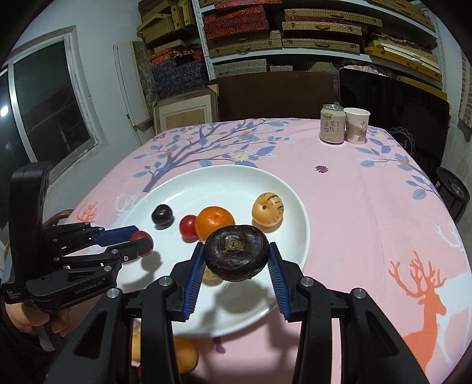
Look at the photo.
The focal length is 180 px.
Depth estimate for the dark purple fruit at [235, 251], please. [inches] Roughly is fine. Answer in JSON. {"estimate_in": 4}
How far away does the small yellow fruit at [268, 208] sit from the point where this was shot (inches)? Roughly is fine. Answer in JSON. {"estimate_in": 8}
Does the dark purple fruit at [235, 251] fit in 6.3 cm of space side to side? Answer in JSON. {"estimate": true}
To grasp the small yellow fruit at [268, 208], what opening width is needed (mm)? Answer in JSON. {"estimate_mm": 37}
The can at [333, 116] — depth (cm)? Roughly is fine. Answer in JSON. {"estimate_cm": 34}
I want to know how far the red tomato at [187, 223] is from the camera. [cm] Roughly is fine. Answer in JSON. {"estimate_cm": 22}
